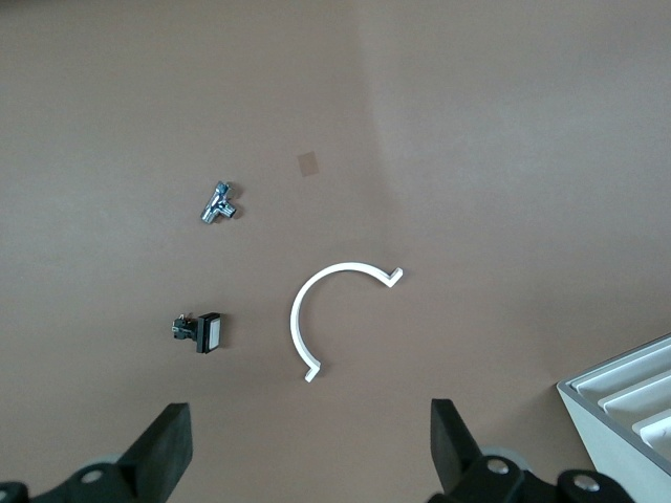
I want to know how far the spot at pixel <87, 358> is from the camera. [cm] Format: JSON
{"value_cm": 58.2}

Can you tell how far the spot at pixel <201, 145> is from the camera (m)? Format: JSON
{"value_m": 0.554}

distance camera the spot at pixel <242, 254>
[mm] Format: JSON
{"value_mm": 563}

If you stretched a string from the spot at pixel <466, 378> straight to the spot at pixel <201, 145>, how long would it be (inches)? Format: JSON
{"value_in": 19.2}

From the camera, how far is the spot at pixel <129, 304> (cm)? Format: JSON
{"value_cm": 57.4}

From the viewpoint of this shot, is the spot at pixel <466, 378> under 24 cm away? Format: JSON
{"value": false}

